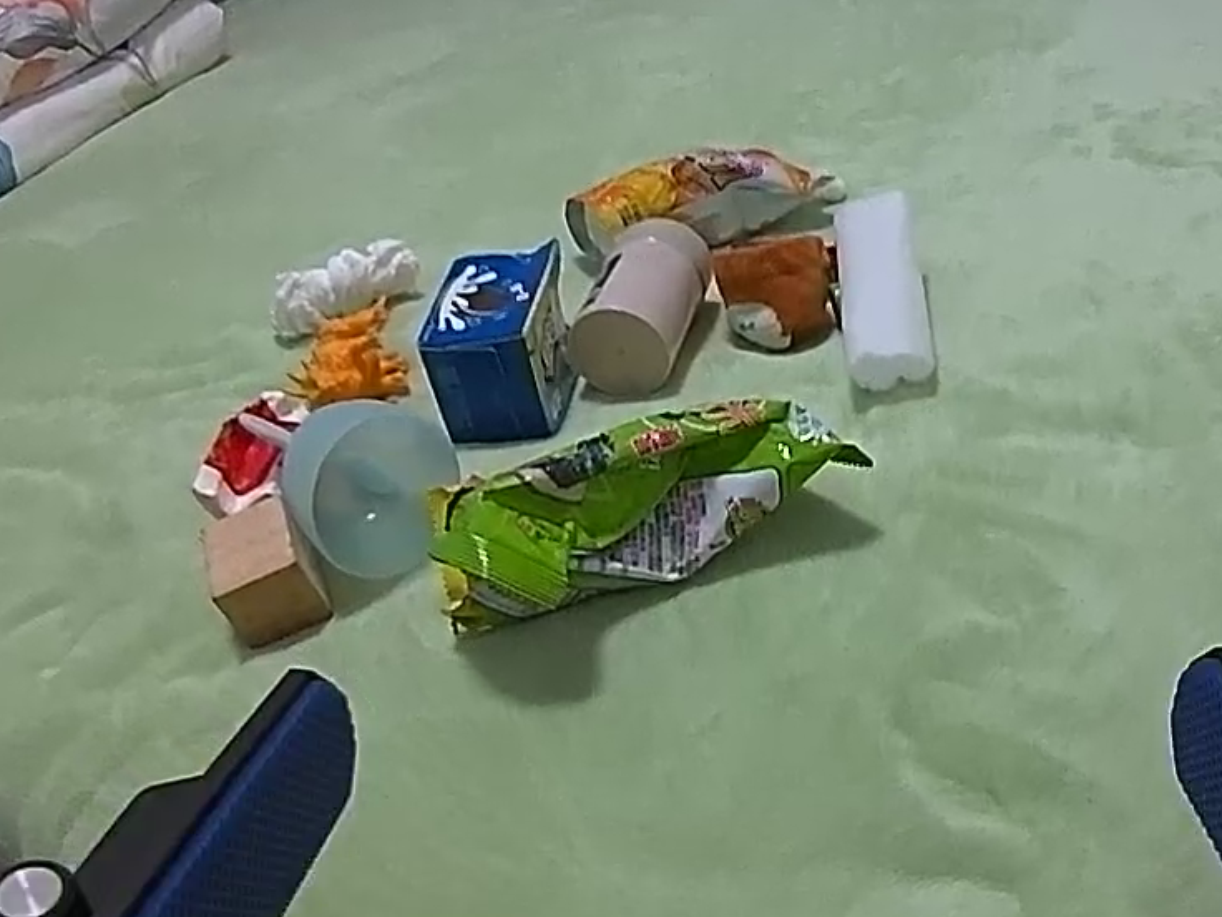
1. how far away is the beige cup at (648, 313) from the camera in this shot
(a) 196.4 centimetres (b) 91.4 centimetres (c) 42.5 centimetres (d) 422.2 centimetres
(c)
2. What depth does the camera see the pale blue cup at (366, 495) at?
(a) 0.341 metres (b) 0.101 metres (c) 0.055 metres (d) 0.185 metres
(a)
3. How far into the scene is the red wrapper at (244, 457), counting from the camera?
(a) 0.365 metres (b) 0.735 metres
(a)
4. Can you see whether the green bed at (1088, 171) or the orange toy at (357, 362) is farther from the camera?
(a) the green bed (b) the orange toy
(a)
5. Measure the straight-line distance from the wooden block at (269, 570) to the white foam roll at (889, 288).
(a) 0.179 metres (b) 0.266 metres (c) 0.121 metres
(b)
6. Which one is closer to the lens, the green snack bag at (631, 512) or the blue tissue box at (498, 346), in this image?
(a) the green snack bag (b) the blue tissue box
(a)
